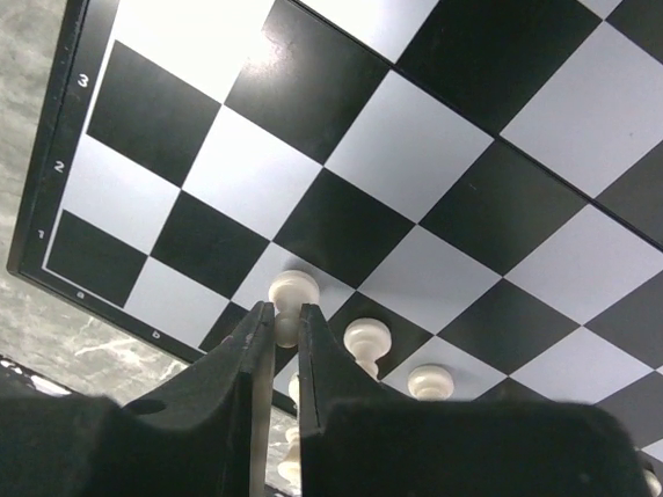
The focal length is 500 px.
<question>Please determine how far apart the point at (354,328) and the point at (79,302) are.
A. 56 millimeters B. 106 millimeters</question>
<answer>B</answer>
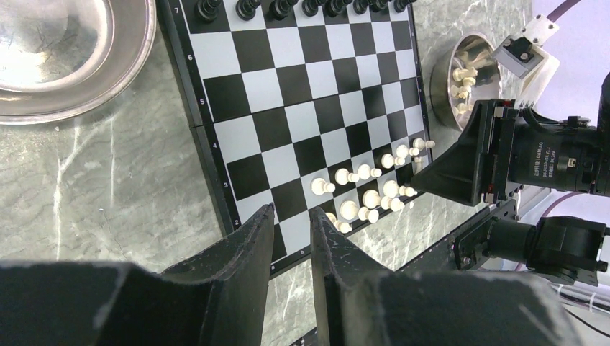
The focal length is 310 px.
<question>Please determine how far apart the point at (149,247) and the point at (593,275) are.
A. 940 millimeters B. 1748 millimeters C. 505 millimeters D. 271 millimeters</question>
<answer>C</answer>
